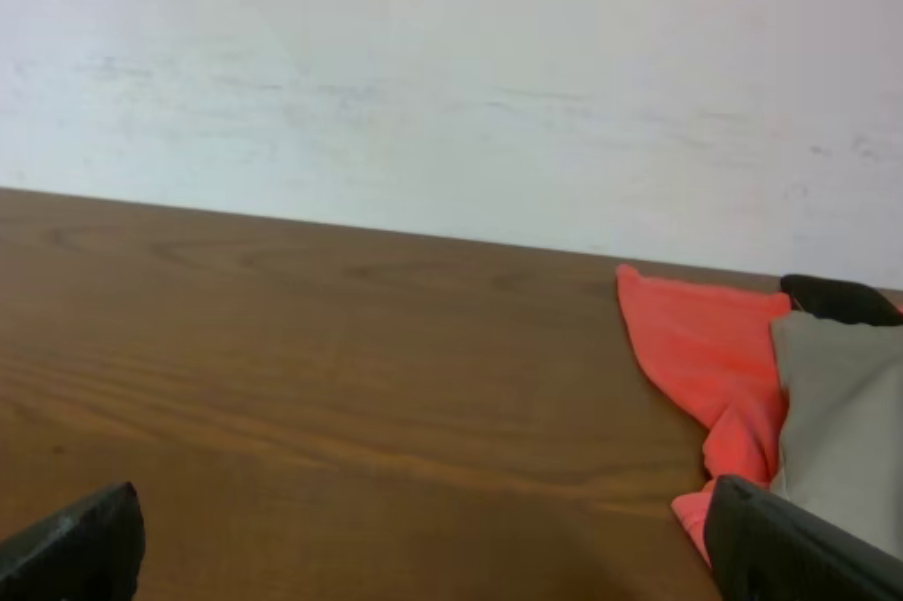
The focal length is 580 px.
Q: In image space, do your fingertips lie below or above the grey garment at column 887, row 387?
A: Below.
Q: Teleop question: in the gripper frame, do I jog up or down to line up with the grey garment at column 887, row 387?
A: Down.
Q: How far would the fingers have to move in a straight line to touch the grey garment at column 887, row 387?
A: 0.336 m.
